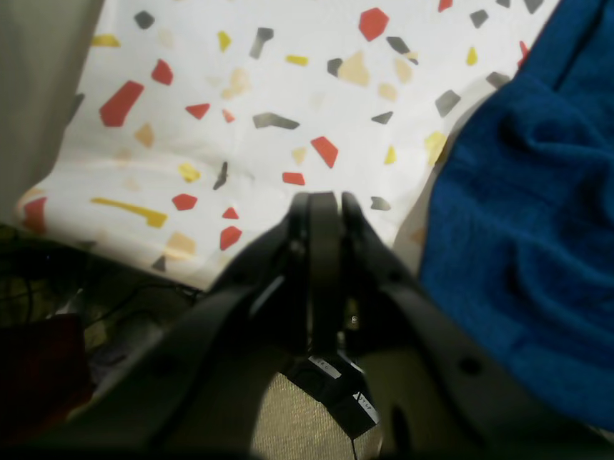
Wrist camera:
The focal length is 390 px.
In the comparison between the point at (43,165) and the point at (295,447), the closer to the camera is the point at (43,165).
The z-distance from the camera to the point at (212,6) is 6.6 in.
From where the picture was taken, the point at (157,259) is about 5.8 in away.
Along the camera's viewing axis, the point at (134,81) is 6.4 in out.
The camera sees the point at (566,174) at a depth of 6.4 in.
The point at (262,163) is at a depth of 6.7 in.
